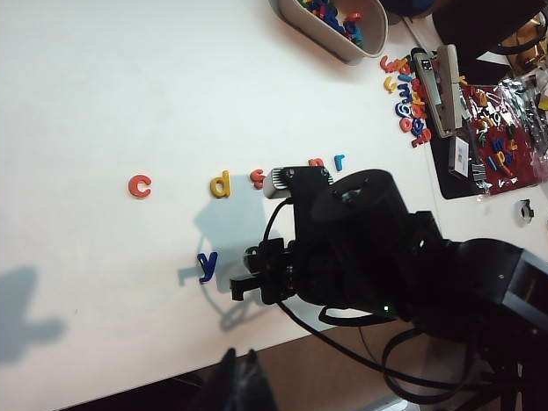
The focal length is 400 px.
closest to cam between the spot at pixel column 15, row 133 and the spot at pixel column 434, row 252? Answer in a sentence. Looking at the spot at pixel column 15, row 133 and the spot at pixel column 434, row 252, the camera sits closer to the spot at pixel column 434, row 252.
From this vantage point, how far off is the spot at pixel column 69, row 231? Report lengths in cm. No need to be exact. Answer in a sentence. The estimated depth of the spot at pixel column 69, row 231 from the camera is 39 centimeters.
Going by depth from the camera, is the spot at pixel column 468, row 184 the nearer one relative to the spot at pixel column 255, row 107? Write 1 for yes and 0 for no. 0
hey which is further back, the spot at pixel column 52, row 164 or the spot at pixel column 505, row 168
Answer in a sentence. Between the spot at pixel column 505, row 168 and the spot at pixel column 52, row 164, the one that lies farther from the camera is the spot at pixel column 505, row 168.
Give me the direct distance from the spot at pixel column 52, row 164 to the spot at pixel column 69, row 231. Report lengths in cm. No need to be exact. Answer in a sentence. The estimated distance from the spot at pixel column 69, row 231 to the spot at pixel column 52, row 164 is 7 centimeters.
